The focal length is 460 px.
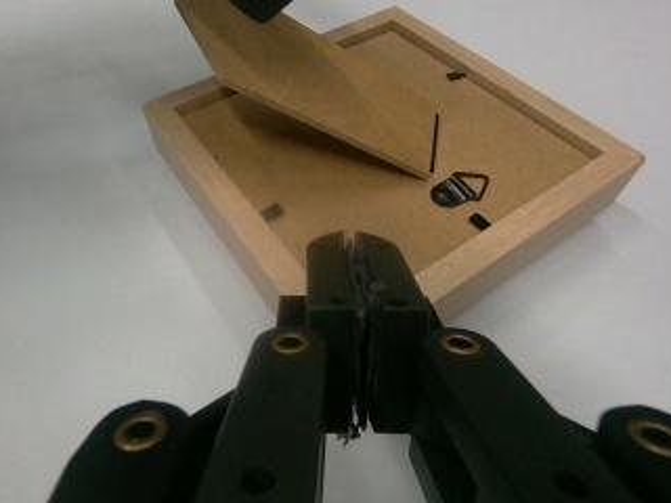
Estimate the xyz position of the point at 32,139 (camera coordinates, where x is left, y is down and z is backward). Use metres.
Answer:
(0.134, -0.050, -0.191)

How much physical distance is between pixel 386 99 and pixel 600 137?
0.07 m

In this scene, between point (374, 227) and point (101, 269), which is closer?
point (374, 227)

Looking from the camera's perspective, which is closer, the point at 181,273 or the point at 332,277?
the point at 332,277

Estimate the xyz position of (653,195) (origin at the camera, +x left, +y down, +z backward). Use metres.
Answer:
(-0.119, -0.021, -0.179)

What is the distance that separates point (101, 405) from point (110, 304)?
0.111 feet

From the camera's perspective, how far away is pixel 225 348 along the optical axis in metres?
0.14

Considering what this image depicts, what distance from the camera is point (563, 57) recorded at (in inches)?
9.23

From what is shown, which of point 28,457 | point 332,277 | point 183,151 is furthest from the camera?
point 183,151

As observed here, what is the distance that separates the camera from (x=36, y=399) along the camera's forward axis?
4.98 inches

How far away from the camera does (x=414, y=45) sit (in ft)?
0.62

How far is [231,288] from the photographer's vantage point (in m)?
0.15

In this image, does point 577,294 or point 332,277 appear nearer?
point 332,277

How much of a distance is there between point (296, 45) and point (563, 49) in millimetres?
166

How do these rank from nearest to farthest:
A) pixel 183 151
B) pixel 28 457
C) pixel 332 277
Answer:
pixel 332 277
pixel 28 457
pixel 183 151

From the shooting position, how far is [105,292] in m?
0.15

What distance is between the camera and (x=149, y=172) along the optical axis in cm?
18.1

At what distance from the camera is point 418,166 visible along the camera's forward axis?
14.2cm

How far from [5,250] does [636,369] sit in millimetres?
212

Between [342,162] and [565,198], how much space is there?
6.6 cm

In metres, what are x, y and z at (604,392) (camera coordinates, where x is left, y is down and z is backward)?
(-0.076, 0.040, -0.135)

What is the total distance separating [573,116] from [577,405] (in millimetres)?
93

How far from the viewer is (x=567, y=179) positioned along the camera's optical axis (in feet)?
0.46
